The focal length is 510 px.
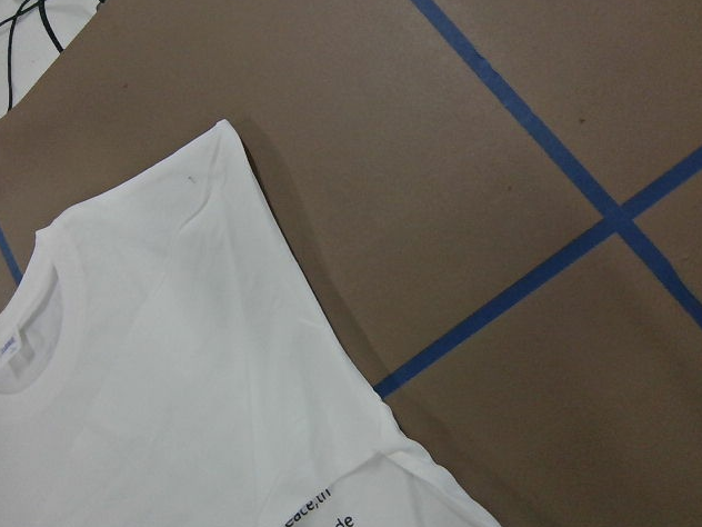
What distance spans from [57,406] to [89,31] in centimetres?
32.2

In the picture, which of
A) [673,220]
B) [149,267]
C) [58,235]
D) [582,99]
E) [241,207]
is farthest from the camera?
[58,235]

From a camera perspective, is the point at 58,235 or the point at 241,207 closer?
the point at 241,207

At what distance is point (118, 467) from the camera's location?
1.295 ft

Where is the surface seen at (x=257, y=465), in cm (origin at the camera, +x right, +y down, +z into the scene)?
(-6.3, 13.5, 34.4)

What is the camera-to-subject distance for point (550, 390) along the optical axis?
293 mm

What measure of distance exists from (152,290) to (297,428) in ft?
0.52

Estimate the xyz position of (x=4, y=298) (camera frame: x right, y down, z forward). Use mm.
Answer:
(-309, 31, 457)

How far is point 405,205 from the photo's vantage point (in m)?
0.33

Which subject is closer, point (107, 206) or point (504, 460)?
point (504, 460)

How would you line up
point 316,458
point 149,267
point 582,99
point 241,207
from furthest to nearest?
point 149,267
point 241,207
point 316,458
point 582,99

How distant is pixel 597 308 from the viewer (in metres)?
0.29

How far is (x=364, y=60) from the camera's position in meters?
0.35

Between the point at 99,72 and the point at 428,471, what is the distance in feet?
1.34

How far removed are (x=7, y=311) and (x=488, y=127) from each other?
432 millimetres

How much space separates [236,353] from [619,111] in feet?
0.94

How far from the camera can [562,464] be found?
0.29 m

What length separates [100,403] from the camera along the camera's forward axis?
40.7cm

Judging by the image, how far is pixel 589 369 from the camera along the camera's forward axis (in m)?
0.29

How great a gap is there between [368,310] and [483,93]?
0.15 metres

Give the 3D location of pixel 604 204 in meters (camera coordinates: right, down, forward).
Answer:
(0.143, -0.034, 0.290)

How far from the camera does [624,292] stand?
0.28 metres

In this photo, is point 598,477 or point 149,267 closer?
point 598,477
